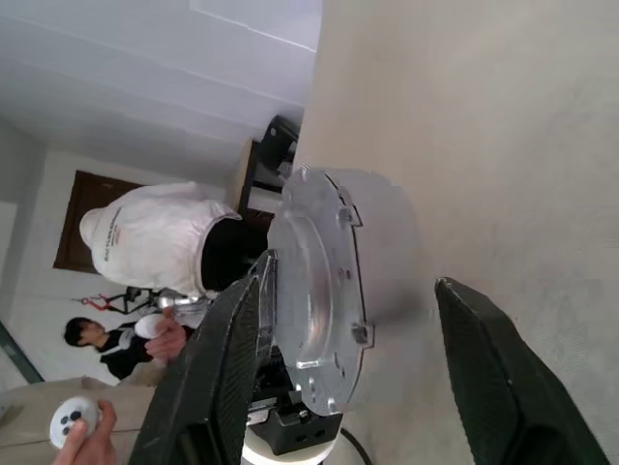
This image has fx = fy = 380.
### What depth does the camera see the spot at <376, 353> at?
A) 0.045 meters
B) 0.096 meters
B

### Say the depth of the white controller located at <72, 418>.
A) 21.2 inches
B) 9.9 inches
A

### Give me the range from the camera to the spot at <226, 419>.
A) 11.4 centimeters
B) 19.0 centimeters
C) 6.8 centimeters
C

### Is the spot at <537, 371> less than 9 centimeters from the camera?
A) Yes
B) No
A

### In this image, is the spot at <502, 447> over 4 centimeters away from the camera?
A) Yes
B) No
A

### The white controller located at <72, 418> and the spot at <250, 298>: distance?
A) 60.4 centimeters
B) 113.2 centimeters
A

